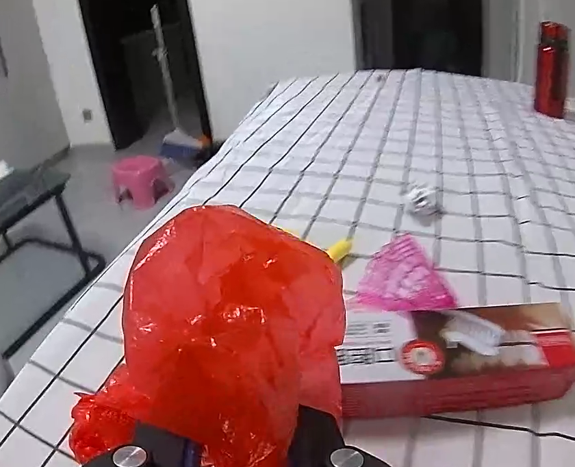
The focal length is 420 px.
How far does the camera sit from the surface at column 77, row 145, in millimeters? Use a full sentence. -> Relative to the camera, the surface at column 77, row 145 sits at a depth of 2966 mm.
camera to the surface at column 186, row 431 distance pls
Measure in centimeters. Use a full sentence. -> The surface at column 186, row 431 is at a depth of 8.0 cm.
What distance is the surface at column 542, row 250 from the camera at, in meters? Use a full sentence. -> From the lens, the surface at column 542, row 250 is about 0.336 m away.
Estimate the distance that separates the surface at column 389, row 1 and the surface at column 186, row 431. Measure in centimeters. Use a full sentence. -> The vector from the surface at column 389, row 1 to the surface at column 186, row 431 has a length of 354.5 cm.
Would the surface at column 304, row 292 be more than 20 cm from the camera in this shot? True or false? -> False.
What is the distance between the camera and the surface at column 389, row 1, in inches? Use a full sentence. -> The camera is separated from the surface at column 389, row 1 by 115.9 in.
